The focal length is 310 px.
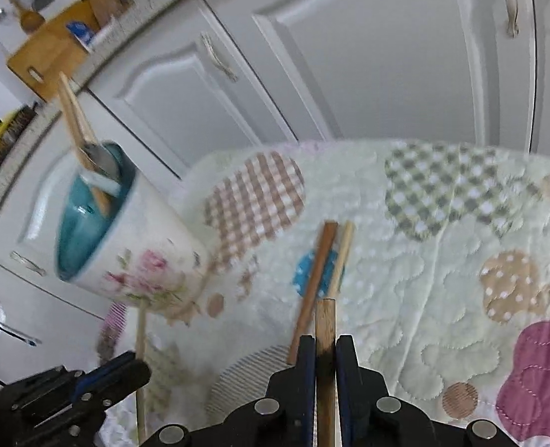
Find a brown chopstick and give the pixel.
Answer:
[326,323]

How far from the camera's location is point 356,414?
0.069m

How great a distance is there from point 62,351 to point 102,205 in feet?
1.909

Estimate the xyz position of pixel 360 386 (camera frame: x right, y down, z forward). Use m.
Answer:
(0.025, 0.049, 0.081)

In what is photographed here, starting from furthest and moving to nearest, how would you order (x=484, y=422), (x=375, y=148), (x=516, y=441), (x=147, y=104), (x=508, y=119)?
1. (x=147, y=104)
2. (x=508, y=119)
3. (x=375, y=148)
4. (x=516, y=441)
5. (x=484, y=422)

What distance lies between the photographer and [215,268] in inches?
11.37

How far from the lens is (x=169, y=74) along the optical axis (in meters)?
0.549

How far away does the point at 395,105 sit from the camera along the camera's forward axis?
450mm

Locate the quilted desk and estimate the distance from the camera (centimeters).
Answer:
(466, 263), 17.2 centimeters

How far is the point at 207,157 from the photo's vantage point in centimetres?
43.4

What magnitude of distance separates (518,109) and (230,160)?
0.431 meters

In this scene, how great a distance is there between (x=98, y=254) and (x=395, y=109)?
464 mm

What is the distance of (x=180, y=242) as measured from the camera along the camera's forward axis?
10.39 inches

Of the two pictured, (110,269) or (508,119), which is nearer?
(110,269)

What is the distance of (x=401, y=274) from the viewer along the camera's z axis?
0.633 feet

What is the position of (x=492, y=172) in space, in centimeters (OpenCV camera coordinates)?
(16.6, -4.6, 19.4)

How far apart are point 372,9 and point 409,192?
284mm

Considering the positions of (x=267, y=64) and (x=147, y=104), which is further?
(x=147, y=104)

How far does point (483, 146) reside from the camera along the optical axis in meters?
0.212
